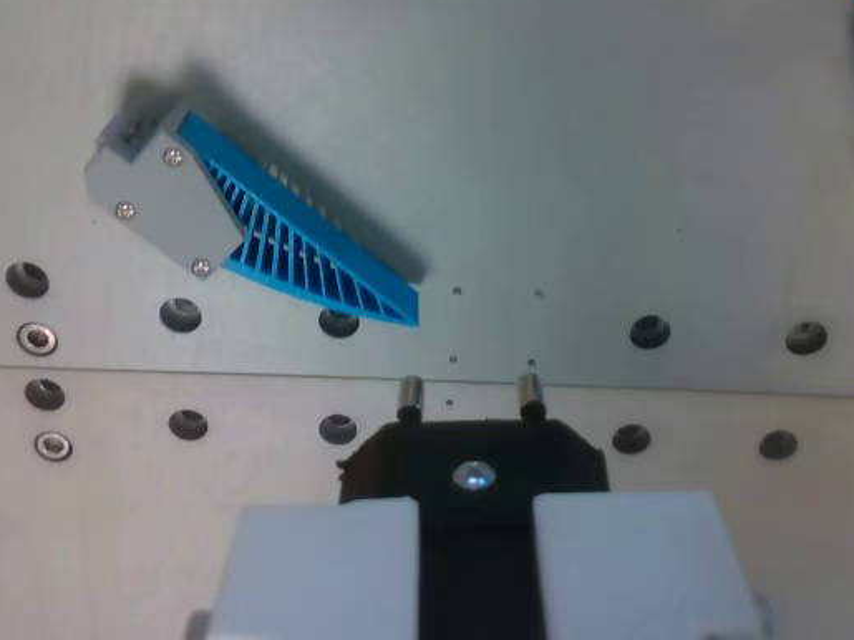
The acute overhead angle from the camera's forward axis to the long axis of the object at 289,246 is 47 deg.
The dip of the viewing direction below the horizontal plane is 58 deg.
